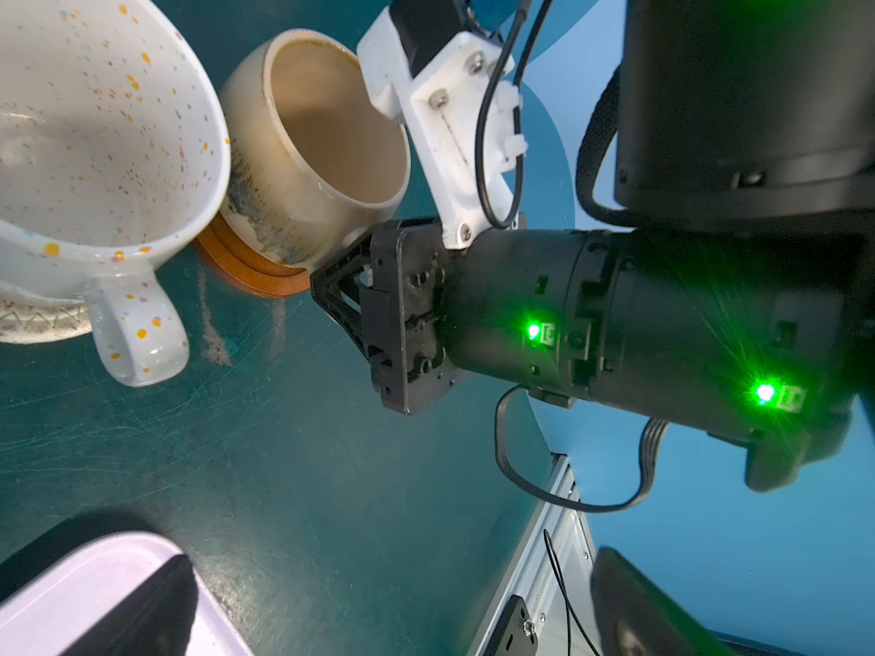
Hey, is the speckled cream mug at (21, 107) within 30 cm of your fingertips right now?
Yes.
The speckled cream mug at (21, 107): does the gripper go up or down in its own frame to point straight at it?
Move the gripper up.
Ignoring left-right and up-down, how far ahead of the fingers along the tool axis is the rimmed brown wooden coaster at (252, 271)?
That'd be 17.1 cm.
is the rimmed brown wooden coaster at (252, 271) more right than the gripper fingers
No.
